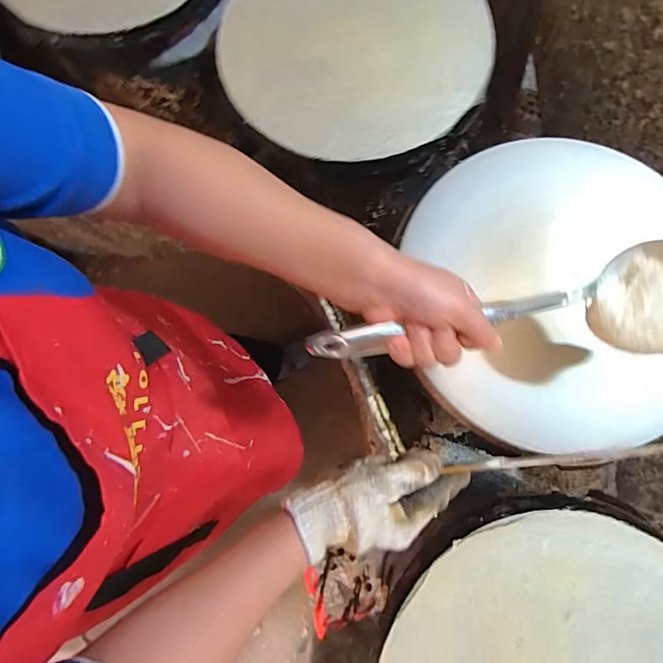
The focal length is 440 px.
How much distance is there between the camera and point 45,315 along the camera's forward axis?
0.911 ft

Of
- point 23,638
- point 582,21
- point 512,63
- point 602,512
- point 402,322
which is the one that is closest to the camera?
point 23,638

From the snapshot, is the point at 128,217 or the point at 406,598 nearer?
the point at 128,217

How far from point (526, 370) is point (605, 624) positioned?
0.259 m

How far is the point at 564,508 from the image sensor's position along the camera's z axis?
1.593 ft

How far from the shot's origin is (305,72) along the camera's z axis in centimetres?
60.3

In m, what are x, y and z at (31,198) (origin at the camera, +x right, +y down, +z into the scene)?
(-0.177, -0.082, 0.269)

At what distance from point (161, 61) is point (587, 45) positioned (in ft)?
3.429

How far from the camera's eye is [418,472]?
413 mm

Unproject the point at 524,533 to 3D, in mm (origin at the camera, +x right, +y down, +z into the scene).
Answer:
(206, 208, 479)

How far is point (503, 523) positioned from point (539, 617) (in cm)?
9.2

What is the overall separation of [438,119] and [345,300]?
1.252ft

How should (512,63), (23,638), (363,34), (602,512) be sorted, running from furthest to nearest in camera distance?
(512,63)
(363,34)
(602,512)
(23,638)

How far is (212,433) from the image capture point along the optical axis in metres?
0.560

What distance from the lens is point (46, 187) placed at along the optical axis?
0.885 feet

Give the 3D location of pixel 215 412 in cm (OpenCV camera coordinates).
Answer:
(-14.4, 9.7, 59.0)

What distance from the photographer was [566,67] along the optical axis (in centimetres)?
116.6

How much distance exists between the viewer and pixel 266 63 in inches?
24.19

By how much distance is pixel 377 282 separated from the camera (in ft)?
1.004

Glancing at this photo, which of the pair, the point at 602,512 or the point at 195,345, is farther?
the point at 195,345

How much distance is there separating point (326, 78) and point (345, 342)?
451 mm

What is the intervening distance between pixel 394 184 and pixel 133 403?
1.620ft

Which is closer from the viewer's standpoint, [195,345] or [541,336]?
[541,336]
